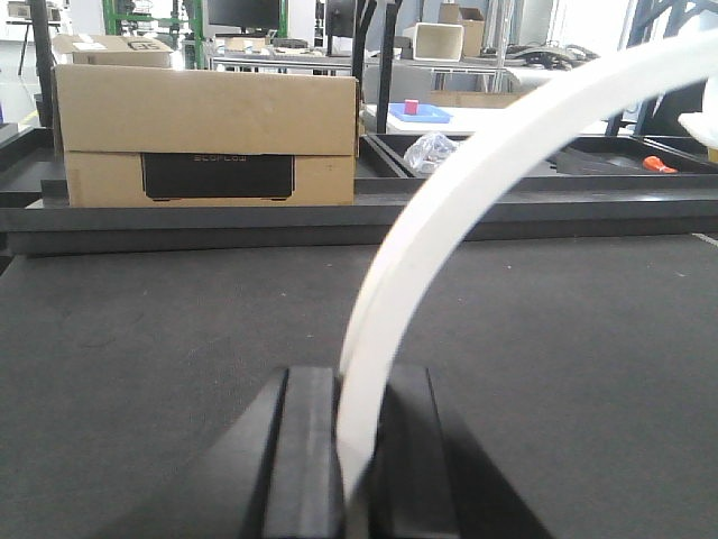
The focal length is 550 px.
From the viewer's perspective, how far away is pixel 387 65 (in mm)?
1891

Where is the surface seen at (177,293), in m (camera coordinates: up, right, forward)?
(-0.070, -0.243, 0.795)

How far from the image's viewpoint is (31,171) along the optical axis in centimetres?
146.4

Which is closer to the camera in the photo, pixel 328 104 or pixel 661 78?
pixel 661 78

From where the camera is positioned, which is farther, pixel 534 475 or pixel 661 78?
pixel 534 475

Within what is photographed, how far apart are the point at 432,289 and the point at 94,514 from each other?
1.788ft

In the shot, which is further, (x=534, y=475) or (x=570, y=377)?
(x=570, y=377)

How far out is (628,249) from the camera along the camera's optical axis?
1046mm

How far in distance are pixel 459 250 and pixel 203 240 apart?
1.467ft

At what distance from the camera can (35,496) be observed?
46.7 centimetres

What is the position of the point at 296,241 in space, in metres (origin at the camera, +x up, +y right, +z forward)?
(0.005, -0.087, 0.960)

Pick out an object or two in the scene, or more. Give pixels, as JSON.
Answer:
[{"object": "white band", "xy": [449, 191]}]

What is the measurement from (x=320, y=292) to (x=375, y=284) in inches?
28.76

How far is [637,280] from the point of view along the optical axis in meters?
0.929

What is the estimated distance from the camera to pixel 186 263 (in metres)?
0.883

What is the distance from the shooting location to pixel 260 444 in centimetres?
8.5

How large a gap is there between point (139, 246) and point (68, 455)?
0.443 meters

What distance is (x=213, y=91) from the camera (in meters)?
0.859
